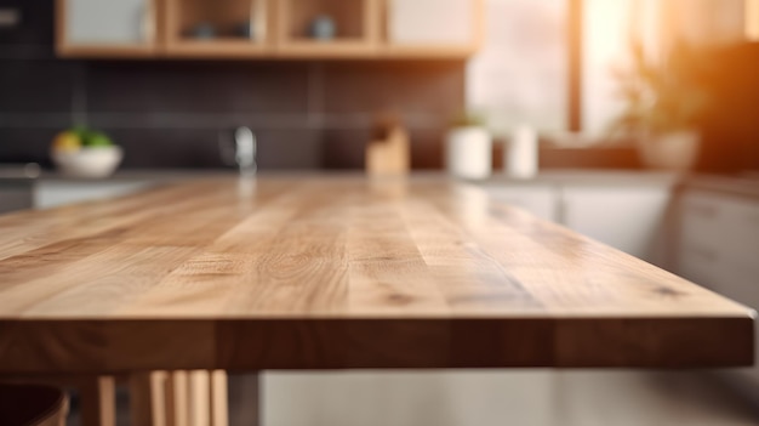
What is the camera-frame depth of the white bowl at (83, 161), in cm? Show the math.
Opposite edges: (52, 160), (123, 154)
Actual span across the view ≈ 31.2 cm
Span in the image = √((123 − 52)² + (160 − 154)²) = 71 px
Focal length ≈ 880 px
Distance from the camera = focal length × actual span ÷ span in the image = 880 × 31.2 ÷ 71 = 386.7 cm
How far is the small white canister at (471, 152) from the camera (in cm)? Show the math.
Opposite edges: (469, 126), (469, 178)
Actual span across the view ≈ 24.2 cm
Span in the image = 178 − 126 = 52 px
Distance from the camera = focal length × actual span ÷ span in the image = 880 × 24.2 ÷ 52 = 409.5 cm
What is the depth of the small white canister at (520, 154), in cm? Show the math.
Opposite edges: (521, 124), (520, 178)
Actual span across the view ≈ 24.9 cm
Span in the image = √((521 − 520)² + (178 − 124)²) = 54 px
Distance from the camera = focal length × actual span ÷ span in the image = 880 × 24.9 ÷ 54 = 405.8 cm
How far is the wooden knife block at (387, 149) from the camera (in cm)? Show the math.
Opposite edges: (395, 125), (394, 175)
Actual span across the view ≈ 23.5 cm
Span in the image = √((395 − 394)² + (175 − 125)²) = 50 px
Distance from the camera = focal length × actual span ÷ span in the image = 880 × 23.5 ÷ 50 = 413.6 cm
